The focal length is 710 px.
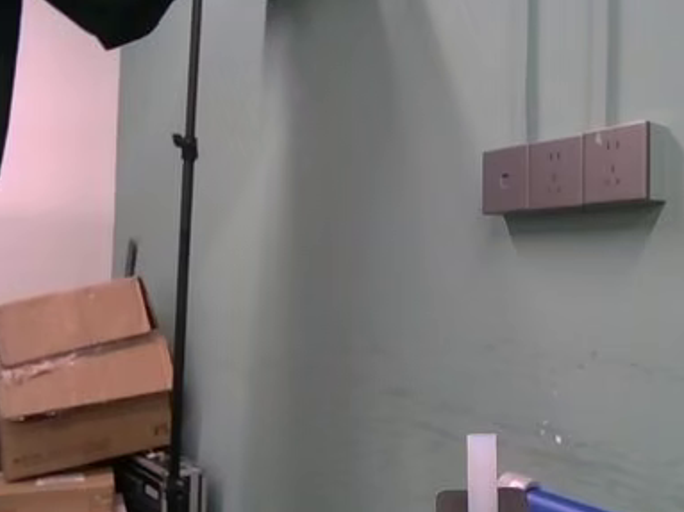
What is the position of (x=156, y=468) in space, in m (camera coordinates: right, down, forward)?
(-0.457, 0.530, 1.819)

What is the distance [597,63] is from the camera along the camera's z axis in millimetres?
828

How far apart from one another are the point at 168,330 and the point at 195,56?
3.466 ft

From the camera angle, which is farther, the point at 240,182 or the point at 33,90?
the point at 33,90

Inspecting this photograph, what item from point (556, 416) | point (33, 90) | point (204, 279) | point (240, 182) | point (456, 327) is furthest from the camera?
point (33, 90)

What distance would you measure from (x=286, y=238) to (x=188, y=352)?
2.112 ft

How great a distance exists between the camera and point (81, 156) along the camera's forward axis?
2.652 m

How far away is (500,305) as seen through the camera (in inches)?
37.79

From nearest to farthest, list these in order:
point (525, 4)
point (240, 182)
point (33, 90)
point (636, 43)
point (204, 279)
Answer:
1. point (636, 43)
2. point (525, 4)
3. point (240, 182)
4. point (204, 279)
5. point (33, 90)

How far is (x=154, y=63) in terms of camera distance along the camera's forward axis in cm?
235.6

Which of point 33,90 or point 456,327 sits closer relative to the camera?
point 456,327

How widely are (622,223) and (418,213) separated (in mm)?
396

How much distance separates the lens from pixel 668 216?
73.8 centimetres

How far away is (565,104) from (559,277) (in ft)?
0.728

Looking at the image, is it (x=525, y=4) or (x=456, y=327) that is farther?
(x=456, y=327)

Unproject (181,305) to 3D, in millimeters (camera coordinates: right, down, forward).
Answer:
(-276, 88, 1276)

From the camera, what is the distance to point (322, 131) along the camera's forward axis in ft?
4.604

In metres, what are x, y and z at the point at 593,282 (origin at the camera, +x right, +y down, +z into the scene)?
(0.306, 0.033, 0.825)

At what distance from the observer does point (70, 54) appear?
2.643 meters

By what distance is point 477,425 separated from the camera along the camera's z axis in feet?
3.253

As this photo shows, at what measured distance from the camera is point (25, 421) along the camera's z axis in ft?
5.890

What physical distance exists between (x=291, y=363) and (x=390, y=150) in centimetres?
52.5
